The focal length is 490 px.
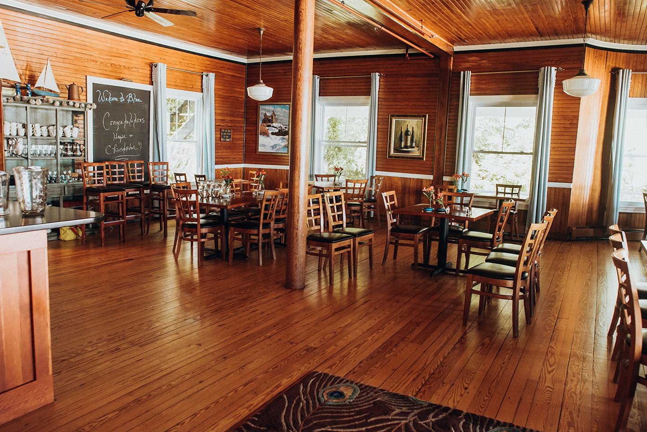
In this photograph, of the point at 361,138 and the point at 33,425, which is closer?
the point at 33,425

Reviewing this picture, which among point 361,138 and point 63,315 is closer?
point 63,315

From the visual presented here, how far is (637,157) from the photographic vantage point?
29.4 feet

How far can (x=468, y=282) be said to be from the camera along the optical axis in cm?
427

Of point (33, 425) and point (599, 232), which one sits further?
point (599, 232)

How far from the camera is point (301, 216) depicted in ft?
17.2

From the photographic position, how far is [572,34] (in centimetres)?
795

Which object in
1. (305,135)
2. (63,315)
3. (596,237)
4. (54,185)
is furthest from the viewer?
(596,237)

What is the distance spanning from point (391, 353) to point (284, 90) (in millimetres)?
8359

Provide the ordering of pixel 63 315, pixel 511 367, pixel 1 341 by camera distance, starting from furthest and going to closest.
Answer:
1. pixel 63 315
2. pixel 511 367
3. pixel 1 341

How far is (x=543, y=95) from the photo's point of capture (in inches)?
330

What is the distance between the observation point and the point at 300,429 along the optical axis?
270 cm

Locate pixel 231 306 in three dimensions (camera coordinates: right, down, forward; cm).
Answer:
(-87, 85, 465)

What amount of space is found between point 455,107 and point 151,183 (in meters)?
5.71

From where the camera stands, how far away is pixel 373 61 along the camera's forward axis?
10.0 m

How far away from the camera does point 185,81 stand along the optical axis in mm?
9875

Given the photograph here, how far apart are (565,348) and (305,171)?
2.89 metres

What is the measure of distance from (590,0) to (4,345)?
6.99m

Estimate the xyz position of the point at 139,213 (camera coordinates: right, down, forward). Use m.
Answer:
(-3.28, -0.05, 8.80)

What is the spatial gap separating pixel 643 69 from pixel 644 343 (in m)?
7.78

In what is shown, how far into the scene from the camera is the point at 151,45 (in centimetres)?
905

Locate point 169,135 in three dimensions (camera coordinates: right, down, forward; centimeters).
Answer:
(-308, -162, 982)

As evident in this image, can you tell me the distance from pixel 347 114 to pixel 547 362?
25.3 ft
